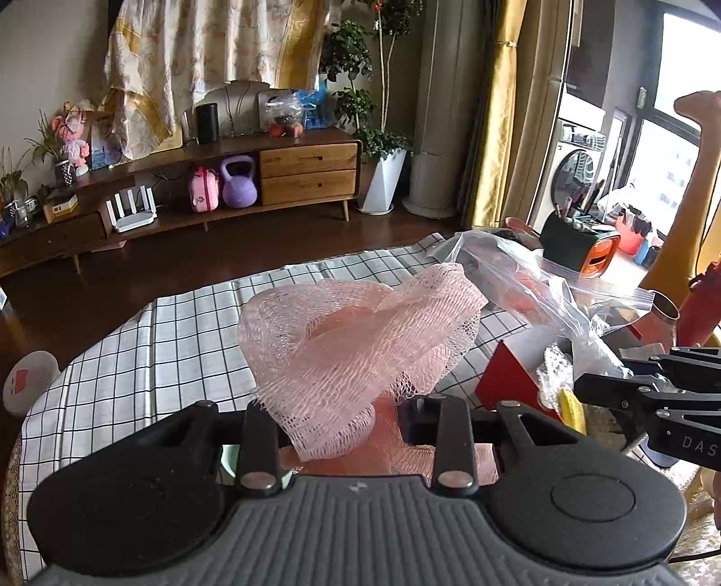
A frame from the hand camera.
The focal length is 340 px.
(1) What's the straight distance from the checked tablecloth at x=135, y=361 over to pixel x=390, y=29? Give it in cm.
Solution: 173.4
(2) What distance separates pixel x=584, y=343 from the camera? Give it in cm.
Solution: 16.8
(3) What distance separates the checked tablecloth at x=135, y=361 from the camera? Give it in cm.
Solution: 43.3
